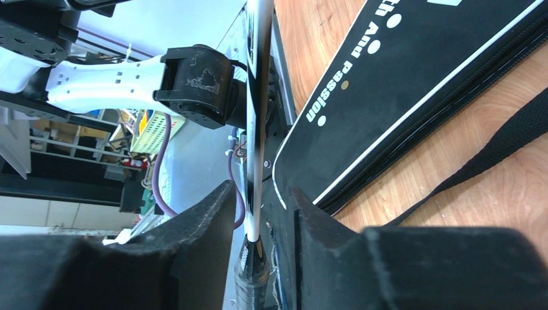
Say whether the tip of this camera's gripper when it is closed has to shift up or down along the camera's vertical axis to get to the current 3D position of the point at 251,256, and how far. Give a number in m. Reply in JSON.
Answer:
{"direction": "down", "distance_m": 0.028}

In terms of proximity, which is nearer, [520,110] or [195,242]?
[195,242]

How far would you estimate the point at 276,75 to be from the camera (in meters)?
0.409

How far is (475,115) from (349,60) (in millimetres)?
119

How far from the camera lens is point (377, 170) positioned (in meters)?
0.233

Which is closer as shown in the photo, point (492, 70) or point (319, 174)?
point (492, 70)

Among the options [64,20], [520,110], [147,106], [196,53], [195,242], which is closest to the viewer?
[195,242]

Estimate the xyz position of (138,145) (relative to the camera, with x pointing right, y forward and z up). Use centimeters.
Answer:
(-40.5, 84.4, 2.4)

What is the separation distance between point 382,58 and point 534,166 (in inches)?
5.10

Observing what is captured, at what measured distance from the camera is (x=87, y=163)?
426.7 cm

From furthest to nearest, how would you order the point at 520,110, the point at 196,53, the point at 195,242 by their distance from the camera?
the point at 196,53, the point at 520,110, the point at 195,242

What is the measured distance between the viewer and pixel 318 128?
27.9cm

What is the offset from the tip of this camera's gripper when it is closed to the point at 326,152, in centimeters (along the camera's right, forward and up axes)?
(5.8, 11.3, 1.9)

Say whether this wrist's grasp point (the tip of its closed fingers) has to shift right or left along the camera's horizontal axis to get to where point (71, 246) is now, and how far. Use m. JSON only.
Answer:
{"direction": "left", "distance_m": 0.019}

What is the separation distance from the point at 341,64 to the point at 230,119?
0.157 meters

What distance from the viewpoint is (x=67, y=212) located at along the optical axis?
11.659ft

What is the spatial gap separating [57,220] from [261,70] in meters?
4.510

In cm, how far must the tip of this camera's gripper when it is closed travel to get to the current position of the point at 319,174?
12.3

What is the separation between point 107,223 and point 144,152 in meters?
3.603

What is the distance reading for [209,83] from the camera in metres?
0.309

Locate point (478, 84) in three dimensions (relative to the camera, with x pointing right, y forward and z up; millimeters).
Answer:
(140, 185, 47)

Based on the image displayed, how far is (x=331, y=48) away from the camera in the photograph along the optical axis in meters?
0.330

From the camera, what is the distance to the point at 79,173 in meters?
4.006

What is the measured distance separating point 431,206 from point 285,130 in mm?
199

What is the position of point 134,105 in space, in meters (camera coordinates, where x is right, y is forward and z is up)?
(-0.171, 0.343, 0.060)

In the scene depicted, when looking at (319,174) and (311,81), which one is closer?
(319,174)

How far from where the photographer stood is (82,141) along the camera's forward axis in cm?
422.7
